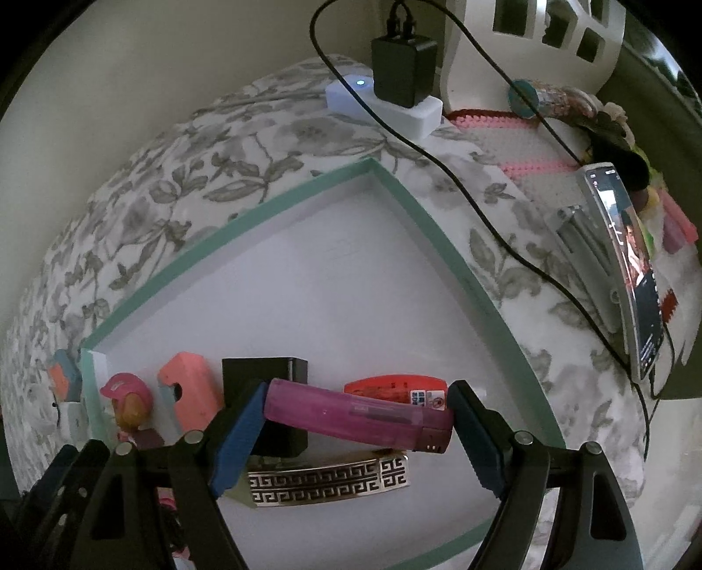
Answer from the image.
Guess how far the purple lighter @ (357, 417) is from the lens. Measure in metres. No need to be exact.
~0.10 metres
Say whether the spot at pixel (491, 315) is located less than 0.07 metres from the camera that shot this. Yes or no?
no
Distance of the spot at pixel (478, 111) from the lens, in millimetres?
~229 millimetres
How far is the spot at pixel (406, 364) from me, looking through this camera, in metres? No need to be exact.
~0.15 metres
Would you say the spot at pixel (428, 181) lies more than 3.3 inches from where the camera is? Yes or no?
yes
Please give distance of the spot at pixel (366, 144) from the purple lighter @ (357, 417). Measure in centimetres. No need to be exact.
~22 centimetres
